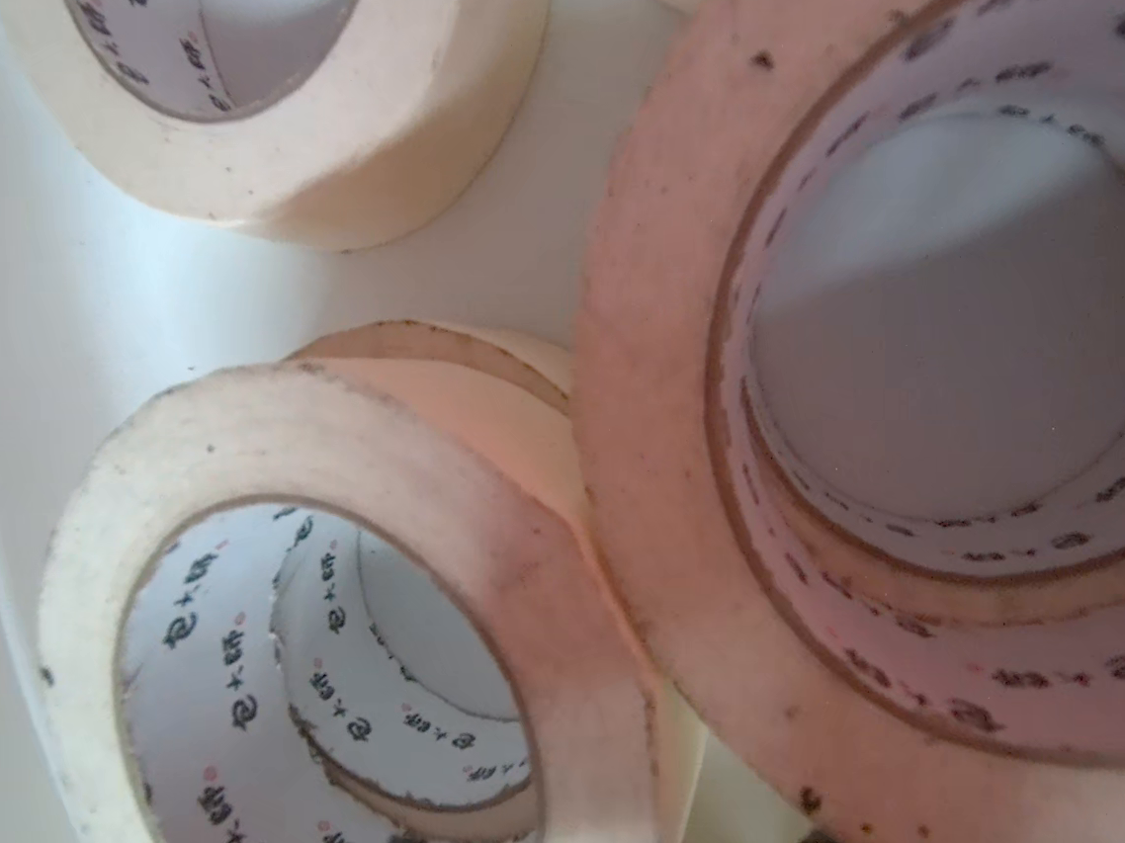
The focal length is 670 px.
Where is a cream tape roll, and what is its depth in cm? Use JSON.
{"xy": [318, 146], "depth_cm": 12.8}
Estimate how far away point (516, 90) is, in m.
0.148
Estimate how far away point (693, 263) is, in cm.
7.9
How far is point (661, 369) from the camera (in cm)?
8.2
